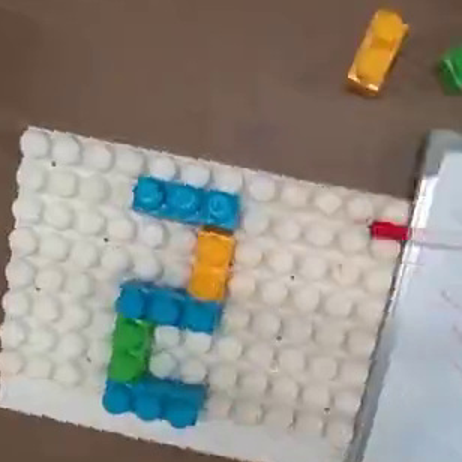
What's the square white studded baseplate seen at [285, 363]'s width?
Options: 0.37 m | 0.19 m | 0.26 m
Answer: 0.37 m
